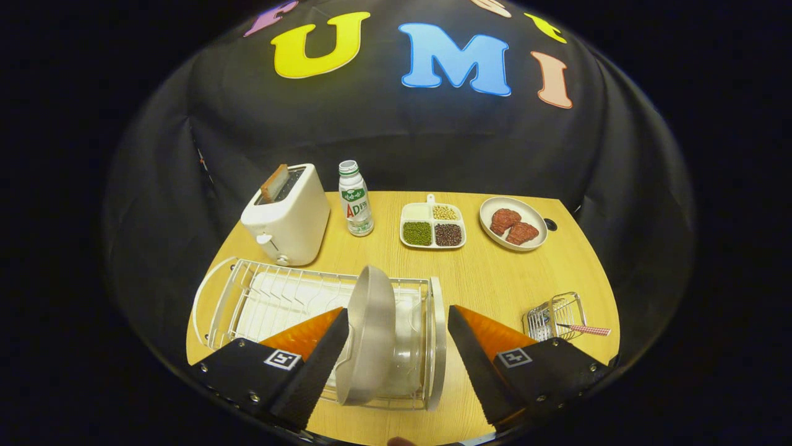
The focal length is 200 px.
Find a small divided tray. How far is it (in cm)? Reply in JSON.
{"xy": [416, 211], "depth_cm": 54.7}
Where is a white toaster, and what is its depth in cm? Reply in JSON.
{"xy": [284, 223], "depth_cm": 32.1}
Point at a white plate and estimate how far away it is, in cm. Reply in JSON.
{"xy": [496, 203], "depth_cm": 56.4}
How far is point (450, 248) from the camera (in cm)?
46.6
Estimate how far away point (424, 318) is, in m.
0.325
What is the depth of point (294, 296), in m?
0.354
